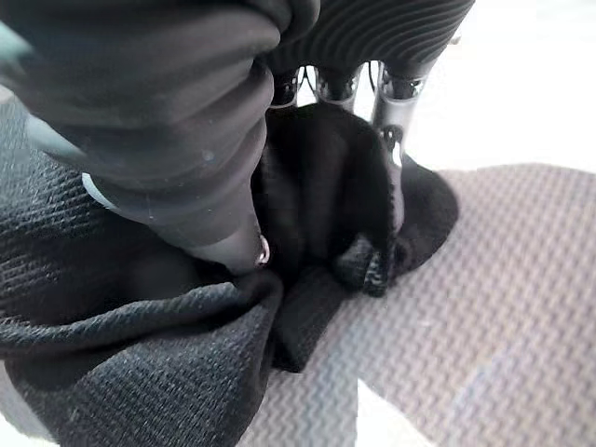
**depth from camera for the point at x=535, y=196**
11.5 cm

**What distance separates the point at x=389, y=131 from the camera?**
10.3 cm

**I'm trying to tell which is farther from the camera, the point at x=209, y=233 or the point at x=408, y=106.**
The point at x=408, y=106

**Estimate the camera's range to the point at x=220, y=405.**
6.5 cm

**The point at x=74, y=381 — depth?**
6.9 cm

